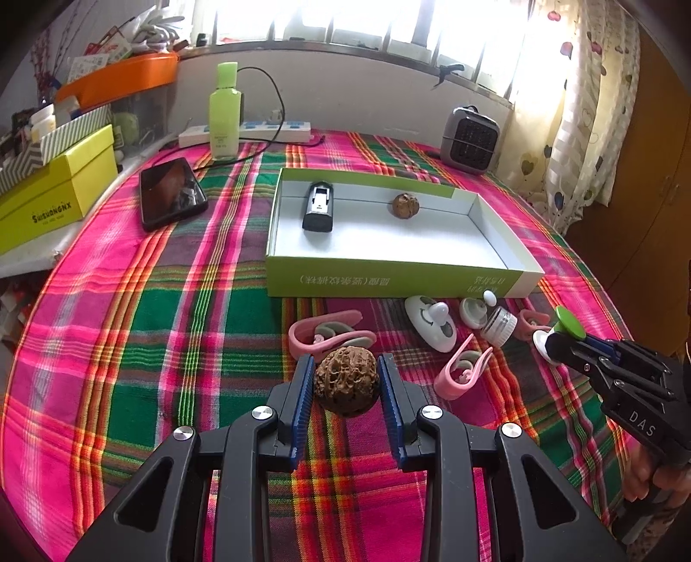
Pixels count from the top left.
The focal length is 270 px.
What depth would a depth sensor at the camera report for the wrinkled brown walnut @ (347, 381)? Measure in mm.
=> 102
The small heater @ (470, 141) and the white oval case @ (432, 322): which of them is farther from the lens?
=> small heater
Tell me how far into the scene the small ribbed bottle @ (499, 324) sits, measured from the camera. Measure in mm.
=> 167
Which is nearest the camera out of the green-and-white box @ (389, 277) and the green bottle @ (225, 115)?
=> green-and-white box
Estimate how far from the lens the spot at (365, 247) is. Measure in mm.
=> 230
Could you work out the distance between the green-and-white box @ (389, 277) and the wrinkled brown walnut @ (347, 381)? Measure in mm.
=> 94
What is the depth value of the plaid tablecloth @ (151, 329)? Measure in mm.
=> 144
